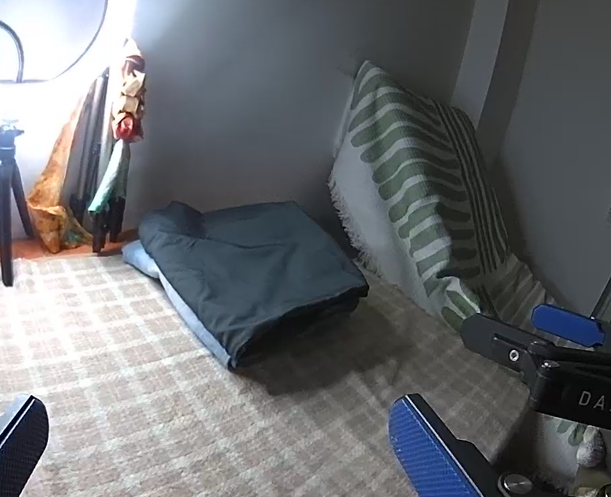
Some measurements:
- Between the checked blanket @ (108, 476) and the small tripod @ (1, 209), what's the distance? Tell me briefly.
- The distance is about 37.6 centimetres.
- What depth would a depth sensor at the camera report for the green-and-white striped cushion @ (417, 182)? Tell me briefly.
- Estimated at 84.6 centimetres.
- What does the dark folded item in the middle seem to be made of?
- Fabric
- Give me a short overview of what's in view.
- Folded dark and light blue cloth lies on a checked cover, with a green and white patterned cushion leaning in the corner behind it. A bright lamp lights the left side, where there are black stands and some colourful hanging fabric. Parts of black and blue grippers show along the bottom and right.
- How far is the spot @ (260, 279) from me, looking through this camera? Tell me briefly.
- Looks like 51.2 centimetres.
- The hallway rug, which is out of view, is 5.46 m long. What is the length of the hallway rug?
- The hallway rug is 5.46 m long.
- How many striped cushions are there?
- Just one
